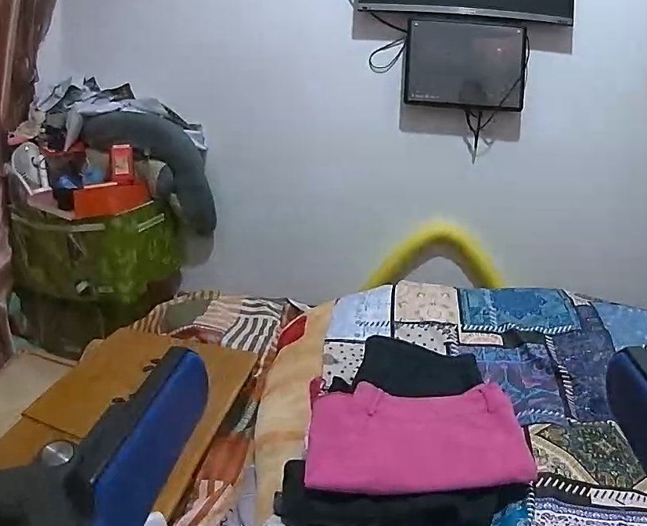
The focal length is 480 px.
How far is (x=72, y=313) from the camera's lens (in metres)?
1.628

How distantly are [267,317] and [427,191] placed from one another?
2.638 ft

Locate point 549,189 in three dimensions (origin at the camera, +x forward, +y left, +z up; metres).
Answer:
(1.555, -0.796, 0.255)

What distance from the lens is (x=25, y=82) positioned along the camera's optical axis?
5.265 feet

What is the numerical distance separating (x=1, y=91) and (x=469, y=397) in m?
1.871

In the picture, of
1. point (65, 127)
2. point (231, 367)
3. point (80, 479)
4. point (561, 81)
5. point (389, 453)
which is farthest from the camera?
point (65, 127)

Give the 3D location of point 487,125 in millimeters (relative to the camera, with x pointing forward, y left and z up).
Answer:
(1533, -555, 470)

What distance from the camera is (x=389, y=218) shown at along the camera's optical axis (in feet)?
5.628

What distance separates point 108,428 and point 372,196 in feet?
5.408

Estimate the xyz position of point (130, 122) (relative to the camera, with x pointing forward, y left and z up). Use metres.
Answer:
(1.564, 0.702, 0.473)

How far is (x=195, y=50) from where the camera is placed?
1.670 m

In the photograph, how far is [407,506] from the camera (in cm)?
47.1

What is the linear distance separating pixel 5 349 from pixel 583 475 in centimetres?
168.5

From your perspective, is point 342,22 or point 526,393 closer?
point 526,393

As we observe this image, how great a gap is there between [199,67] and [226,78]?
0.127 m

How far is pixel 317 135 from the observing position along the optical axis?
5.500 feet

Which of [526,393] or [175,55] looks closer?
[526,393]

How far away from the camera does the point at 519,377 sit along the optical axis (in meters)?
0.809

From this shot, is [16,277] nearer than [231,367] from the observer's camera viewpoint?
No

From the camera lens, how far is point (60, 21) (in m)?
1.745

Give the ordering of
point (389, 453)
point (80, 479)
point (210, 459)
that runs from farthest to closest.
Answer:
1. point (210, 459)
2. point (389, 453)
3. point (80, 479)

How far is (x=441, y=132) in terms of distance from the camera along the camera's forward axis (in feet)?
5.174

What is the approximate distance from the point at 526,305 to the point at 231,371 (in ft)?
2.032
